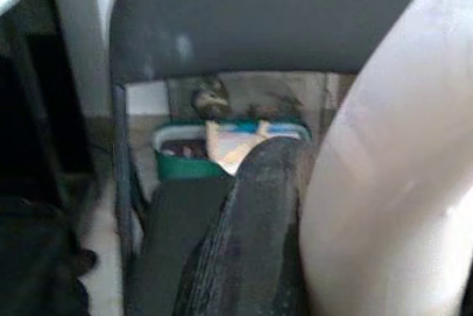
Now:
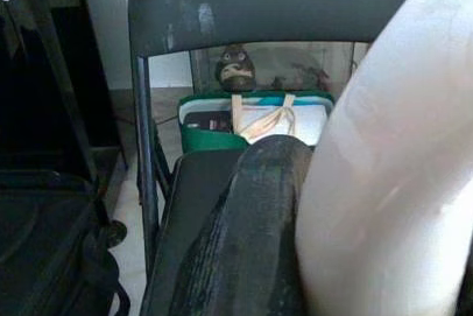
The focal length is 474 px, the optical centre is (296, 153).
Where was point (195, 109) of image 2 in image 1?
[171, 136]
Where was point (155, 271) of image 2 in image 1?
[130, 298]
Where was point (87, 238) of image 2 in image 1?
[57, 266]
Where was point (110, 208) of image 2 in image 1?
[80, 236]
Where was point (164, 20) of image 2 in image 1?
[143, 49]
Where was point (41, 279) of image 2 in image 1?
[8, 310]
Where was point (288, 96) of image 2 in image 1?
[263, 123]
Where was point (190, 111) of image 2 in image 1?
[166, 139]
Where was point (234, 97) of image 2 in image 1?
[210, 124]
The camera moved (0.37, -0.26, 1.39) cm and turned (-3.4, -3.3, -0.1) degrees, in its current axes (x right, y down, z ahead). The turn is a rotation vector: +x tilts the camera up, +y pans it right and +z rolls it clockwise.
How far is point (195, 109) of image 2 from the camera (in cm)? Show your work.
Same point in image 1: (171, 136)
Lens distortion: small
With the camera's turn undone = (171, 136) rotated by (3.4, 3.3, 0.1) degrees = (199, 108)
Shift in x = 199 - 195 = 4 px, too small to triangulate
Depth ≈ 107.0 cm
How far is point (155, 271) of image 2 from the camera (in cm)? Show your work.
Same point in image 1: (130, 298)
Lens distortion: small
With the camera's turn undone = (130, 298) rotated by (3.4, 3.3, 0.1) degrees = (162, 265)
Shift in x = 162 - 155 = 7 px, too small to triangulate
Depth ≈ 53.7 cm
